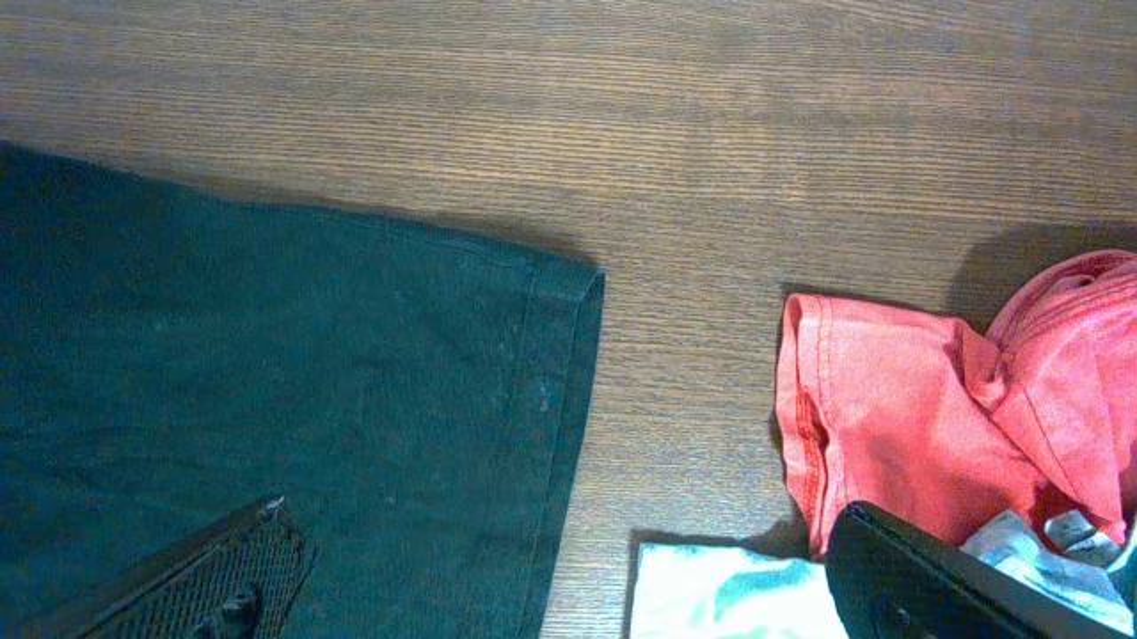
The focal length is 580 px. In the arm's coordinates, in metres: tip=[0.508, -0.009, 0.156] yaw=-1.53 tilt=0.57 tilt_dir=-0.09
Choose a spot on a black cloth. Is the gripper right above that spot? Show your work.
Black cloth: pixel (325, 355)
Spot straight below the gripper: (534, 448)
Error right in the image ≈ -0.090 m
Error up in the image ≈ 0.039 m
Image right, in the arm's axes = (cos(yaw), sin(yaw)) = (cos(-1.53), sin(-1.53)) = (0.041, -0.999)
Image up, in the arm's axes = (-sin(yaw), cos(yaw)) = (0.999, 0.041)
Move = error right × image right + error up × image up = -0.090 × (0.041, -0.999) + 0.039 × (0.999, 0.041) = (0.035, 0.092) m
Goal = tip + move = (0.508, -0.009) + (0.035, 0.092) = (0.543, 0.083) m
Distance to move = √(0.035² + 0.092²) = 0.098 m
Lined up (within 0.02 m)? 0.098 ≥ 0.02, so no
